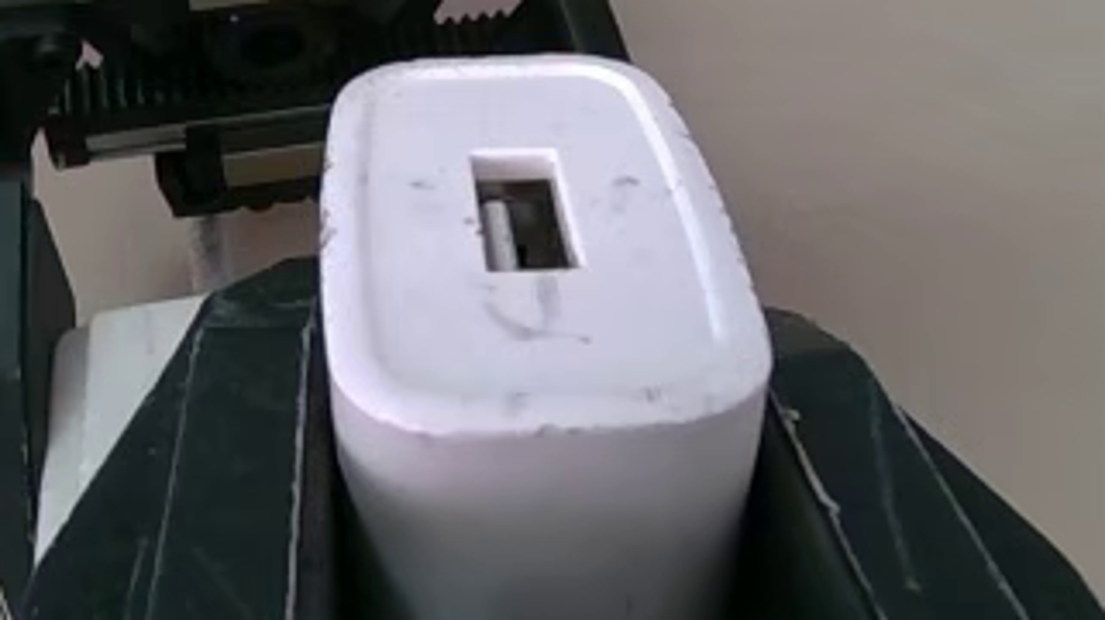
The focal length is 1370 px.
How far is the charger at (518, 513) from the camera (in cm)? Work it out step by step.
True size: about 2.0 cm
Opposite edges: (352, 513), (741, 513)
Apparent size = 741 - 352 = 389 px
Distance = focal length * true size / apparent size = 1370 * 2.0 / 389 = 7.0 cm
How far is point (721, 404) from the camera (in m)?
0.066
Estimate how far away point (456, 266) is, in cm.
7.4
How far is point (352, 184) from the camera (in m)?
0.080
